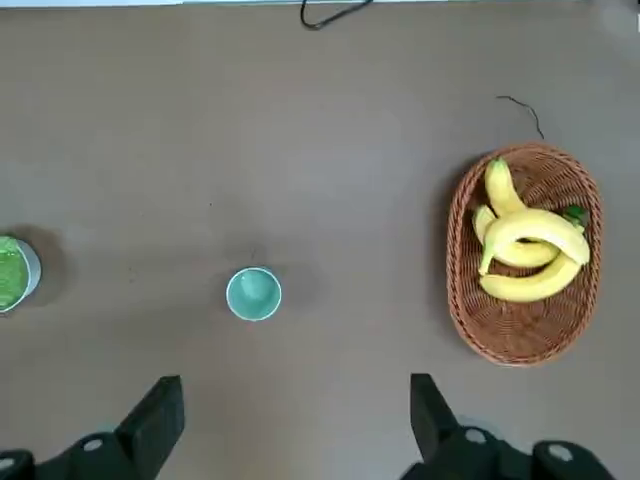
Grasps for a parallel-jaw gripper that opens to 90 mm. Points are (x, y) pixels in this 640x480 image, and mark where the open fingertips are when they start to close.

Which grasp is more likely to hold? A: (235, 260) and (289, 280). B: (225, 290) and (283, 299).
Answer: B

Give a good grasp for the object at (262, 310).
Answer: [[228, 278], [282, 299]]

